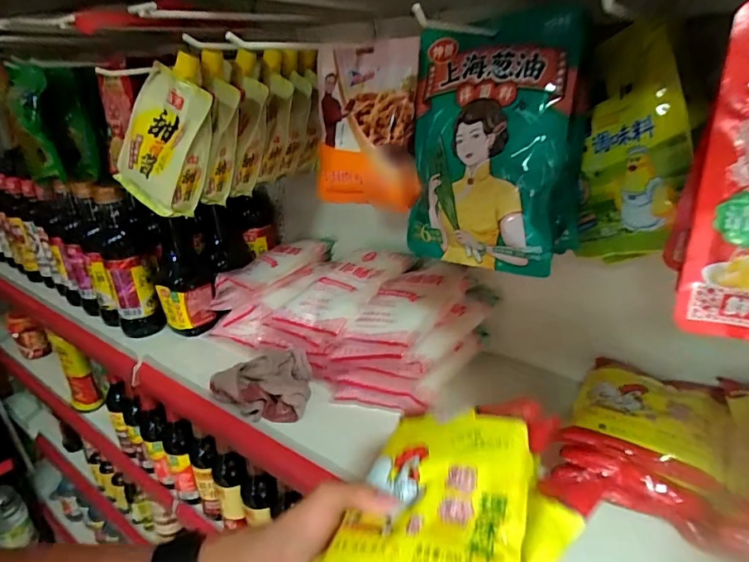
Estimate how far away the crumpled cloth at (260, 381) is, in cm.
64.8
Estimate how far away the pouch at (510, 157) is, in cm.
45.8
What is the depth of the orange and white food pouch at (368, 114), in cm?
53.0
